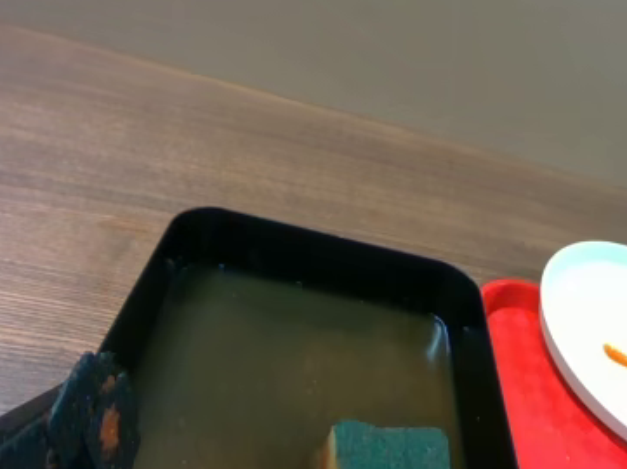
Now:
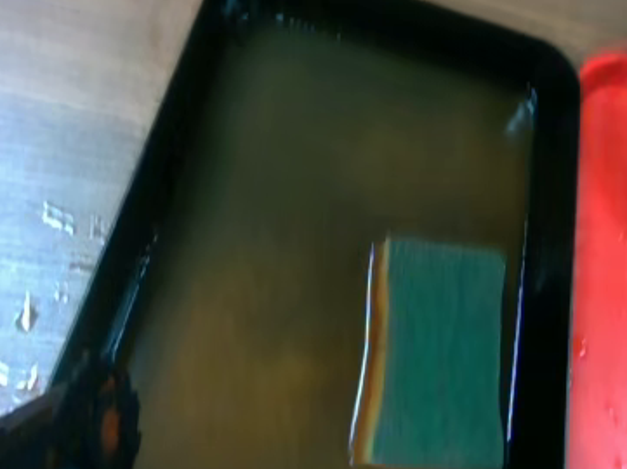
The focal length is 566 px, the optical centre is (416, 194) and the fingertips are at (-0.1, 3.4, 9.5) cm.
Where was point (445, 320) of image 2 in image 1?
out of view
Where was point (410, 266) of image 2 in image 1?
[358, 444]
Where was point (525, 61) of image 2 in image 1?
[431, 283]
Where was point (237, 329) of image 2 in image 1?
out of view
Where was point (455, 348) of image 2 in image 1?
out of view
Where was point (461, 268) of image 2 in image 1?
[406, 446]
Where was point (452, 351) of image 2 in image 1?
out of view
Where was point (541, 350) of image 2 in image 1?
out of view
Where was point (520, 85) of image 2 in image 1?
[427, 314]
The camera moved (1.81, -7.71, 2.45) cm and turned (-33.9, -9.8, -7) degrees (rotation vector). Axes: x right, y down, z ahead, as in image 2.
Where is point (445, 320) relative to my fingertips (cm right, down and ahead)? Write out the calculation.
Same point in image 1: out of view, so can't triangulate
Depth: about 23.6 cm
Right of the camera = (x - centre x) * depth / focal length = (445 - 416) * 23.6 / 566 = 1.2 cm
Down from the camera = (y - centre y) * depth / focal length = (320 - 194) * 23.6 / 566 = 5.3 cm
From the fingertips = (right, down, depth) - fingertips = (1.2, 5.3, 23.6) - (-0.1, 3.4, 9.5) = (1.3, 1.9, 14.1) cm
Between the fingers? no
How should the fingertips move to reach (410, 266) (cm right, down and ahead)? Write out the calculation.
Same point in image 1: (358, 444)
Lens distortion: small
Without the rotation = (358, 444) rotated by (33.9, 9.8, 7) degrees = (451, 91)
Shift in y = 91 - 266 = -175 px
Pixels from centre = 91 - 194 = -103 px
Depth = (focal length * move down - pixels from centre * move ahead) / shift = (566 * (-7.71) - (-103) * 2.45) / (-175) = (-4363.86 - (-252.35)) / (-175) = -4111.51 / (-175) = 23.5 cm
Right of the camera = (x - centre x) * depth / focal length = (410 - 416) * 23.5 / 566 = -0.2 cm
Down from the camera = (y - centre y) * depth / focal length = (266 - 194) * 23.5 / 566 = 3.0 cm
From the fingertips = (right, down, depth) - fingertips = (-0.2, 3.0, 23.5) - (-0.1, 3.4, 9.5) = (-0.1, -0.4, 14.0) cm
Between the fingers? no
